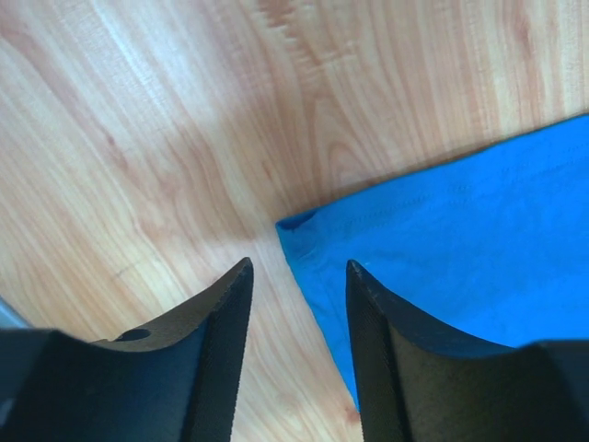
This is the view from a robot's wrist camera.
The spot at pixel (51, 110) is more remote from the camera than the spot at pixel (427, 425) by 2.7 inches.
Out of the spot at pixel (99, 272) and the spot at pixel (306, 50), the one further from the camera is the spot at pixel (99, 272).
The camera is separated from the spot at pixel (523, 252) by 7.2 inches.
